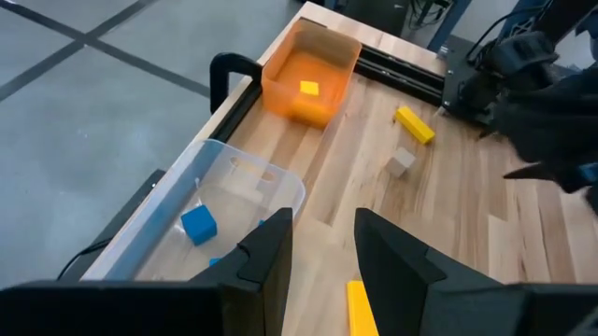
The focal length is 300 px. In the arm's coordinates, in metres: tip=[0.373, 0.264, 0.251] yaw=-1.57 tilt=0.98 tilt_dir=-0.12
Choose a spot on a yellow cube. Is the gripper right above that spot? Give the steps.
Yellow cube: at (310, 88)
Where the gripper would land: (269, 331)
Error right in the picture: about 0.043 m
Error up in the picture: about 0.350 m
Picture right, in the arm's axes = (cos(yaw), sin(yaw)) = (cos(-1.57), sin(-1.57)) = (0.001, -1.000)
Picture up, in the arm's axes = (-sin(yaw), cos(yaw)) = (1.000, 0.001)
Move = error right * picture right + error up * picture up = 0.043 * (0.001, -1.000) + 0.350 * (1.000, 0.001) = (0.350, -0.043) m
New position = tip + move = (0.373, 0.264) + (0.350, -0.043) = (0.723, 0.221) m
Length of the move = sqrt(0.350^2 + (-0.043)^2) = 0.353 m
Lined up (within 0.02 m)? 0.353 >= 0.02, so no
